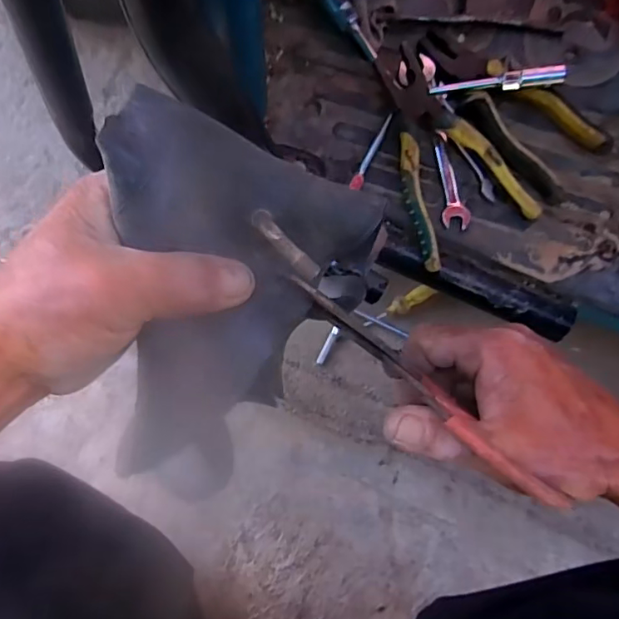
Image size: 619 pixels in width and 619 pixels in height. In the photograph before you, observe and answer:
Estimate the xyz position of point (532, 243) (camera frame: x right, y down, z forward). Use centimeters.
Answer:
(20.3, -5.9, 49.8)

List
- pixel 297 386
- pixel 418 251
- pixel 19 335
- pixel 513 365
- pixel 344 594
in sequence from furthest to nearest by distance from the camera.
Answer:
pixel 297 386 > pixel 344 594 > pixel 418 251 > pixel 513 365 > pixel 19 335

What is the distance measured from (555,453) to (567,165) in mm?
358

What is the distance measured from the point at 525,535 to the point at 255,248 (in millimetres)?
667

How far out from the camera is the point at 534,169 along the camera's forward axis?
1.610 feet

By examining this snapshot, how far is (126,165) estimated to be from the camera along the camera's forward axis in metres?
0.19

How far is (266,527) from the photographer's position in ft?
2.12

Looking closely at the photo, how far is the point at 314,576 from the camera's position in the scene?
24.89 inches

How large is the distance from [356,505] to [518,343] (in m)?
0.47

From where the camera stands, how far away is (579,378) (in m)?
0.27

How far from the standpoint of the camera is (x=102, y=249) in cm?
19.6

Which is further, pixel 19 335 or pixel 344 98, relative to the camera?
pixel 344 98

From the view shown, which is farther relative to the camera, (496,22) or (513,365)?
(496,22)

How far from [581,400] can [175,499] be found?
53.7 cm

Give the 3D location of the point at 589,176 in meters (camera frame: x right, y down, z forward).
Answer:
(0.258, -0.122, 0.513)

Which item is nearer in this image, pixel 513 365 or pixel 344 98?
pixel 513 365

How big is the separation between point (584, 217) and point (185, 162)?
1.398 ft

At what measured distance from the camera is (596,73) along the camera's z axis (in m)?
0.53

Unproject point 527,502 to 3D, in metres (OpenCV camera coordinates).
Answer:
(0.299, 0.267, 0.722)

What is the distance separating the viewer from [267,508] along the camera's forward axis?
0.66m

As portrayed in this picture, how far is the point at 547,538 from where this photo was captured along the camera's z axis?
0.71 metres

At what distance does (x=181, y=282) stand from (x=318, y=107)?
35.7 cm

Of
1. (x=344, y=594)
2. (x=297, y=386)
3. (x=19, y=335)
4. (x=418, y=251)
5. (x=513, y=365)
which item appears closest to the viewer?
(x=19, y=335)
